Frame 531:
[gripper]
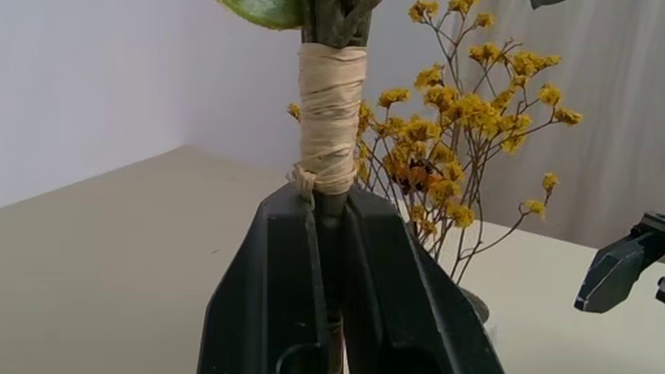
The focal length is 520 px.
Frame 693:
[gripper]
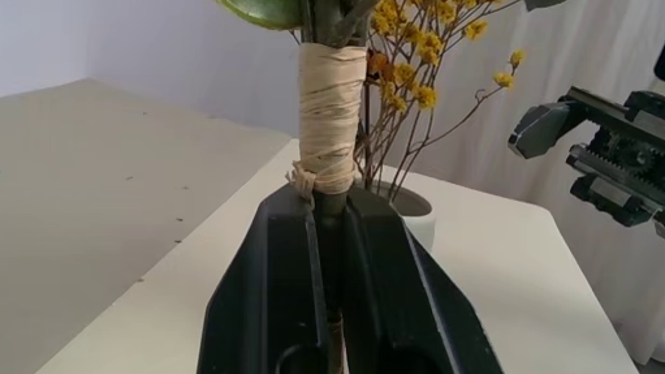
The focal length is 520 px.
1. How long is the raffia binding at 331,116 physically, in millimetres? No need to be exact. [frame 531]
24 mm
